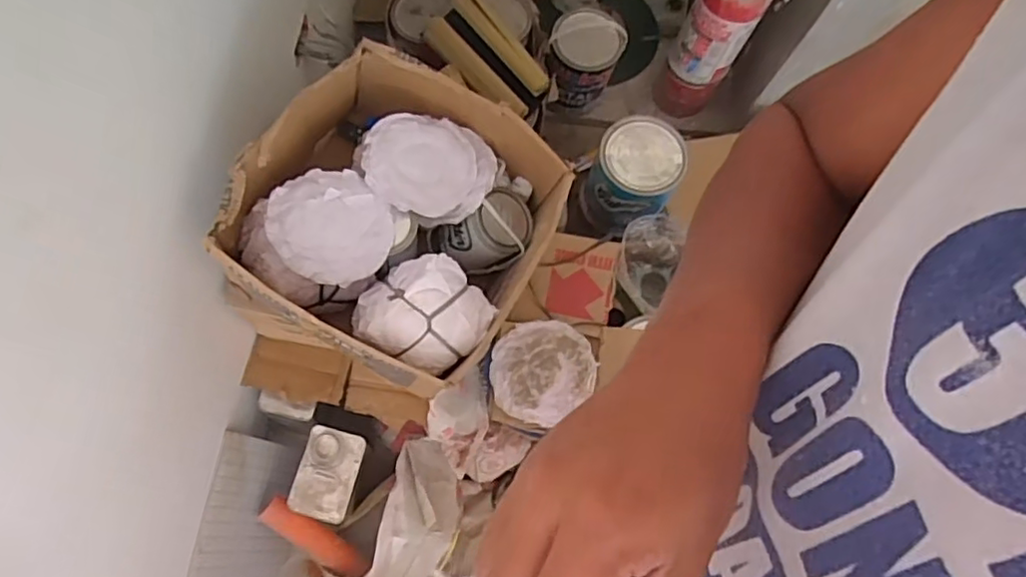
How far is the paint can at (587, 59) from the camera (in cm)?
148.8
